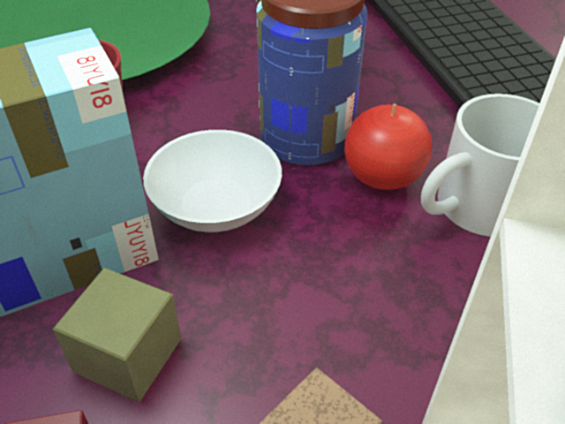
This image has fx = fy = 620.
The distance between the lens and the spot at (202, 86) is 62.3 cm.
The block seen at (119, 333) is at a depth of 35.9 cm.
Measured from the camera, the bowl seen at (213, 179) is 52.0 cm away.
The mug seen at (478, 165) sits 44.4 cm from the camera.
